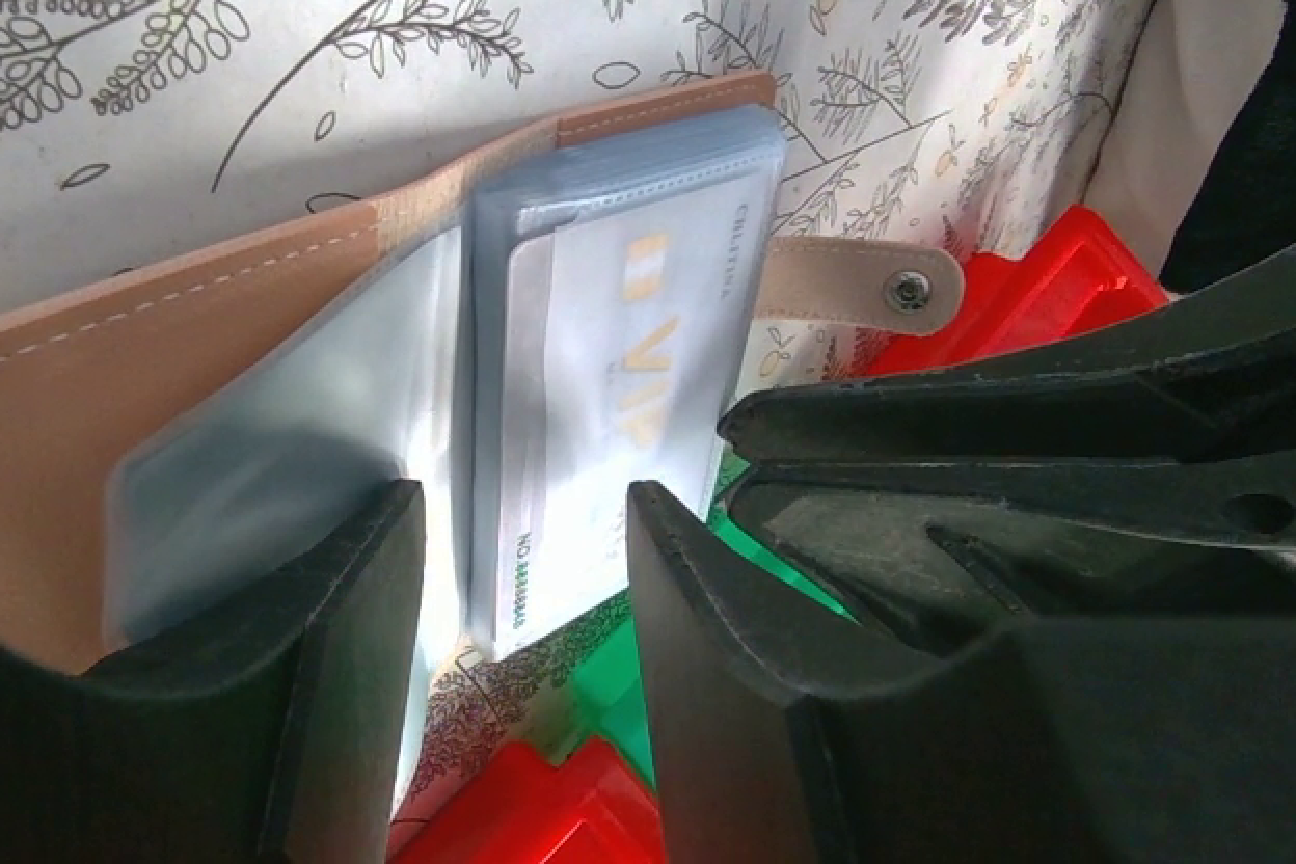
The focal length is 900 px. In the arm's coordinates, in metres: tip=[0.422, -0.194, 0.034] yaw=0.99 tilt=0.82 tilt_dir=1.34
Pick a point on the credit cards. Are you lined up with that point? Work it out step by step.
Credit cards: pixel (634, 366)
Where the gripper would land if lowered straight down: (519, 481)
Offset right in the image: about 0.023 m
Offset up in the image: about 0.015 m
Image right, in the arm's axes = (cos(yaw), sin(yaw)) = (cos(0.99), sin(0.99)) = (0.549, 0.836)
Image up, in the arm's axes = (-sin(yaw), cos(yaw)) = (-0.836, 0.549)
Move = offset right * image right + offset up * image up = 0.023 * (0.549, 0.836) + 0.015 * (-0.836, 0.549) = (0.000, 0.027) m
Goal = tip + move = (0.422, -0.194) + (0.000, 0.027) = (0.422, -0.167) m
Distance to move = sqrt(0.000^2 + 0.027^2) = 0.027 m
Lined up (within 0.02 m)? 0.027 >= 0.02, so no
